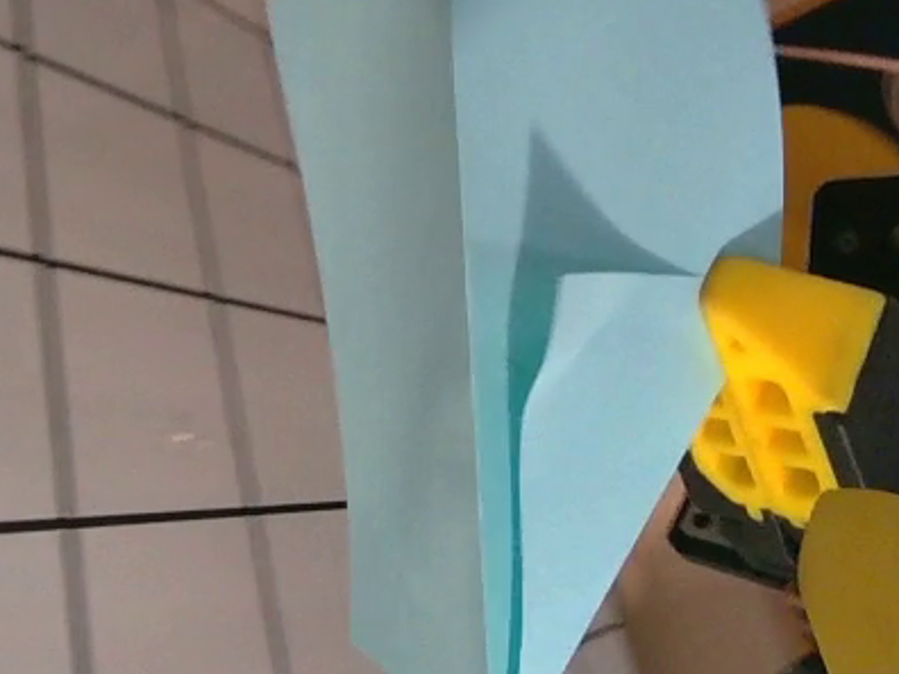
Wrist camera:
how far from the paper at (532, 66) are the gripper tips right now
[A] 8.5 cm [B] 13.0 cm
[B]
